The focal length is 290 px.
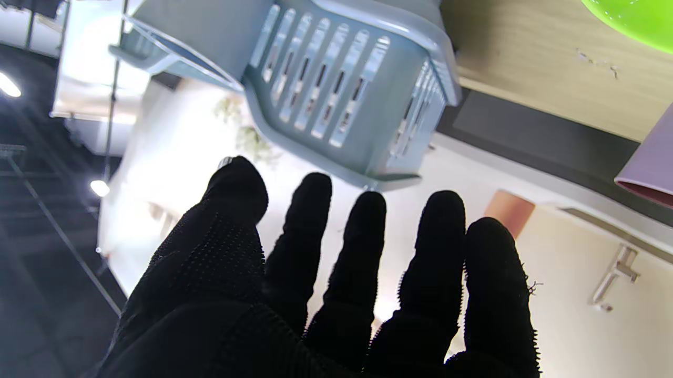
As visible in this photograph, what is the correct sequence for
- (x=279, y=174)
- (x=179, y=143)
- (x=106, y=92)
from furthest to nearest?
(x=106, y=92) → (x=179, y=143) → (x=279, y=174)

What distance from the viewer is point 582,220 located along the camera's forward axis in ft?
1.553

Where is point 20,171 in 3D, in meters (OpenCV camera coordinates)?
(-3.490, -0.252, 3.216)

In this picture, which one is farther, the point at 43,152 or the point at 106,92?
the point at 43,152

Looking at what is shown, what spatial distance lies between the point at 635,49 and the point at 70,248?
3.909 meters

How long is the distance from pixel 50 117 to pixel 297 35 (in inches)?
218.93

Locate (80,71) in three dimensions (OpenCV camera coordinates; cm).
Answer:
(-213.0, -106.2, 244.9)

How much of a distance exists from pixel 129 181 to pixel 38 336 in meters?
1.997

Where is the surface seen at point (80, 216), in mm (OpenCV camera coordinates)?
(-2801, 249, 3241)

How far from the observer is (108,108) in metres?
2.852

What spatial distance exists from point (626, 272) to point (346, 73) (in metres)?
0.540

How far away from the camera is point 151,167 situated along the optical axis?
1.129 meters

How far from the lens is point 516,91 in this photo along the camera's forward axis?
0.448 meters

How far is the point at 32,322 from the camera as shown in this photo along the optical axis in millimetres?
2167

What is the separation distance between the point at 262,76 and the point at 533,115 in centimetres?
50.0

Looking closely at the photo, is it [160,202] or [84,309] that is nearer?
[160,202]

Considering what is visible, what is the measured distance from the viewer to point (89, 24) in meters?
2.298

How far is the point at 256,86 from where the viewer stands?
0.289 metres

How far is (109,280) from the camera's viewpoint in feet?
9.210

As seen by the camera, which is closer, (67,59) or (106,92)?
(67,59)

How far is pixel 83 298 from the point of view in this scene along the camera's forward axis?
2526 millimetres

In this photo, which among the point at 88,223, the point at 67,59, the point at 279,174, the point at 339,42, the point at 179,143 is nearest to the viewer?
the point at 339,42

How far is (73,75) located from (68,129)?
7.780ft
